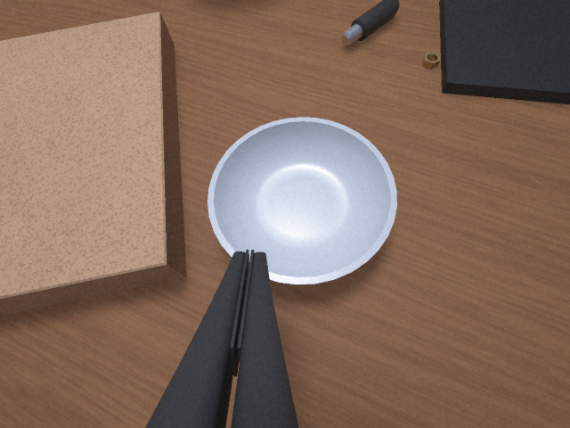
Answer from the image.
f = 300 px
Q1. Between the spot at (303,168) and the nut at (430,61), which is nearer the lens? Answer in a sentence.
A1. The closer one is the spot at (303,168).

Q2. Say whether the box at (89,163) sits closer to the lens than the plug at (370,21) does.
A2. Yes

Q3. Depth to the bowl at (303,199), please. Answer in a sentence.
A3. It's about 16.0 cm away.

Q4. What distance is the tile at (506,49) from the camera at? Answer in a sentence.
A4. It's roughly 19.2 cm from the lens.

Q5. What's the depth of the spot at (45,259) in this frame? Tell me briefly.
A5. Approximately 13.2 cm.

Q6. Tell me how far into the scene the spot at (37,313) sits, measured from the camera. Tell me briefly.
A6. Maybe 14.8 cm.

